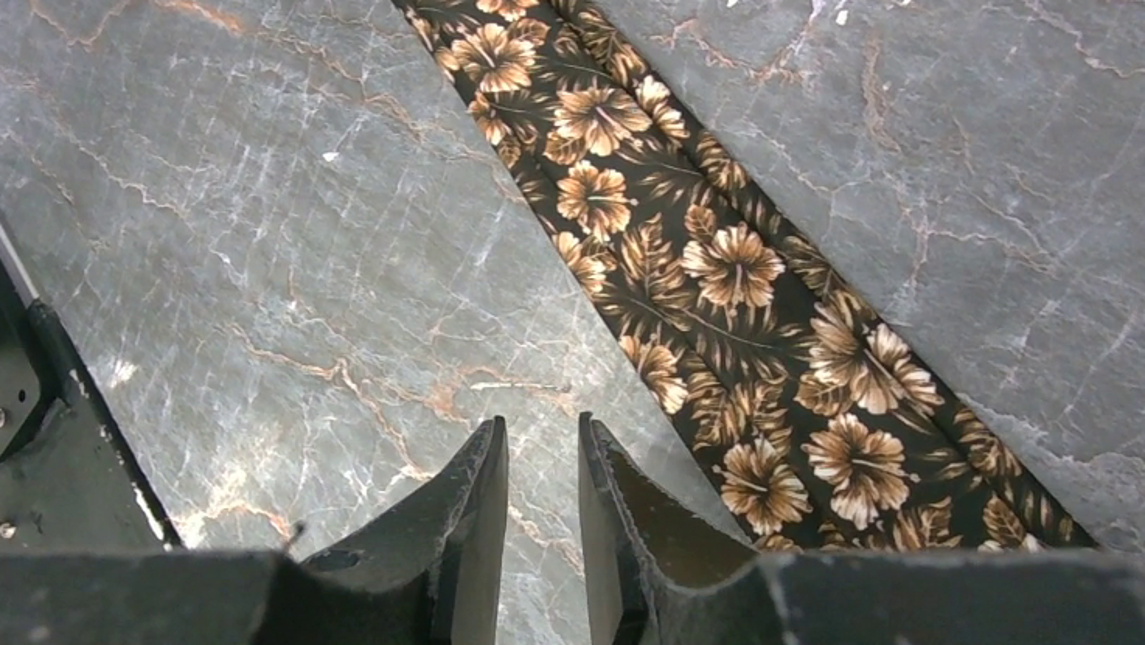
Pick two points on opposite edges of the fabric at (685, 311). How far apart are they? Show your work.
Actual size: about 5.8 cm
Opposite edges: (631, 362), (784, 219)
Apparent size = sqrt((784 - 631)^2 + (362 - 219)^2) = 209 px
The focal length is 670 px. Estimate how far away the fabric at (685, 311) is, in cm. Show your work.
Depth = focal length * actual size / apparent size = 670 * 5.8 / 209 = 18.6 cm
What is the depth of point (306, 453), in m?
0.252
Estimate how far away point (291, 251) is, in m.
0.260
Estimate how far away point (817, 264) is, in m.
0.179
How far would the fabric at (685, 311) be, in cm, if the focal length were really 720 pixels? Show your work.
Depth = focal length * actual size / apparent size = 720 * 5.8 / 209 = 20.0 cm
